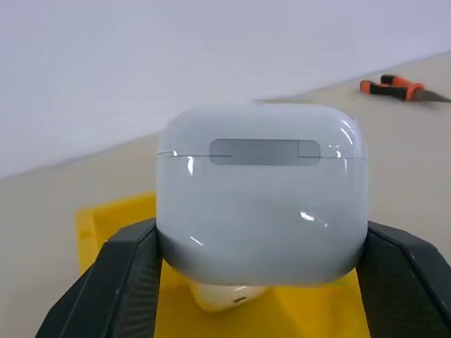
What's the minimum gripper opening that fits around the case (millimeters)? Roughly is fine. 51 mm
